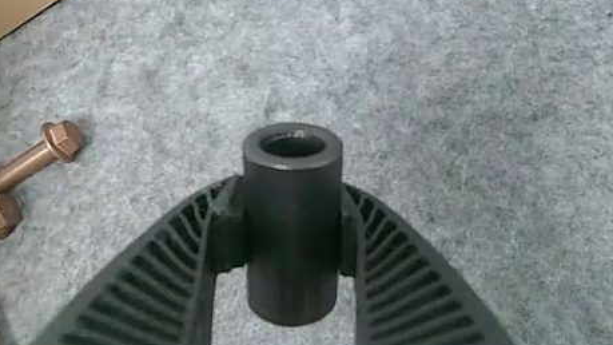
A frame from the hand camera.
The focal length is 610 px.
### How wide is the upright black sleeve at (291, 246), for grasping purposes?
19 millimetres

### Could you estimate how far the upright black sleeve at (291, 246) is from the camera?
119 millimetres

